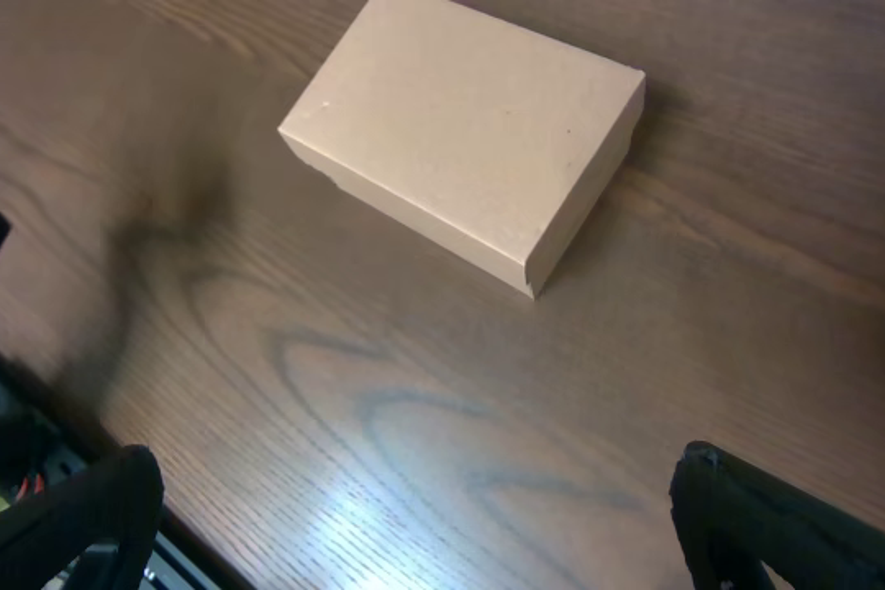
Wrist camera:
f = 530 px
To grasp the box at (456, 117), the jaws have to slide right.
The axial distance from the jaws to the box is 272 millimetres.
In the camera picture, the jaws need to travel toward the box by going up.
